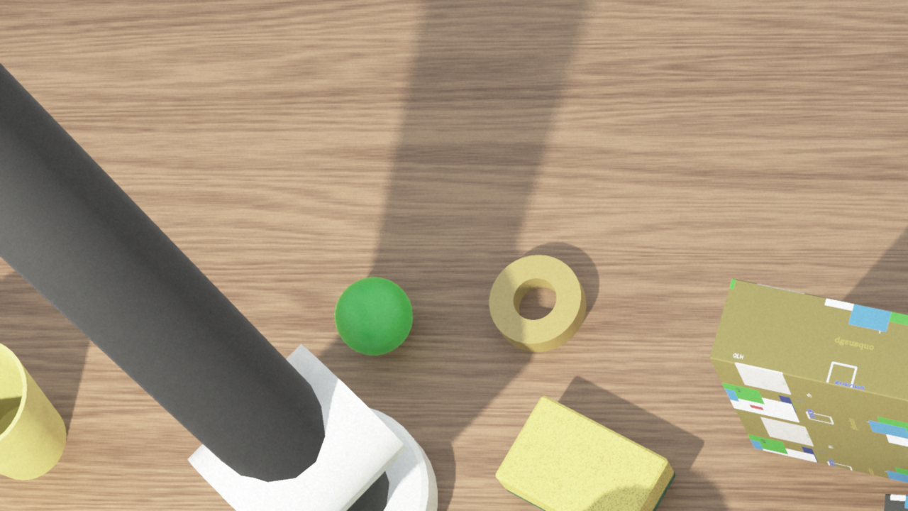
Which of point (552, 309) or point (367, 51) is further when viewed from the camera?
point (367, 51)

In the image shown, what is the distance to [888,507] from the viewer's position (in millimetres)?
1859

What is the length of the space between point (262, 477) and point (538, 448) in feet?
0.722

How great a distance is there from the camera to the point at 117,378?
2.094m

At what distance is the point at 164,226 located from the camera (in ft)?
6.989

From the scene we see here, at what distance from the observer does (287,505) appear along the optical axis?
184.7cm

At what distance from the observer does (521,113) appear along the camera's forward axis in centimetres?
209.0

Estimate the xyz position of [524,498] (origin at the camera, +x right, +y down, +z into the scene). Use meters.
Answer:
(0.050, 0.171, 1.973)

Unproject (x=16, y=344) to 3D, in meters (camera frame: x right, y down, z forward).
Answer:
(-0.332, 0.068, 2.125)

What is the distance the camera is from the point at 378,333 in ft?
6.576

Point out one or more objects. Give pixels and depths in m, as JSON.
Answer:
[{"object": "sponge", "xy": [582, 465], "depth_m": 1.943}]

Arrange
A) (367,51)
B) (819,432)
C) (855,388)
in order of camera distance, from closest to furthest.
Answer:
1. (855,388)
2. (819,432)
3. (367,51)

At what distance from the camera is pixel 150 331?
5.487 feet

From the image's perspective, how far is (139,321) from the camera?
166.1 cm

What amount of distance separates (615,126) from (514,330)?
0.177 m

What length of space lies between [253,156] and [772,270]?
1.354ft

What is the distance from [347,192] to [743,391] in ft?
1.344
